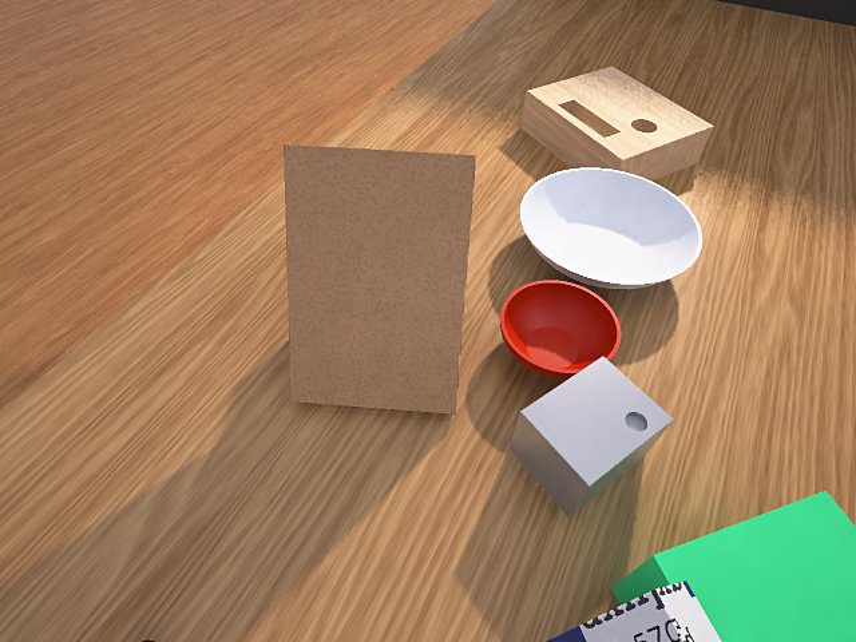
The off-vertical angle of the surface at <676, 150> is 0°.
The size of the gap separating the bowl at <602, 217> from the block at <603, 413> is 8.5 centimetres.
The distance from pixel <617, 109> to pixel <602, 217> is 14.8 centimetres.
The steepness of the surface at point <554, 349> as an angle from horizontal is 0°.
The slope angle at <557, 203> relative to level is 43°.
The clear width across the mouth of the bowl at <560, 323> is 8.5 centimetres.
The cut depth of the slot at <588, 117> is 1.4 centimetres.
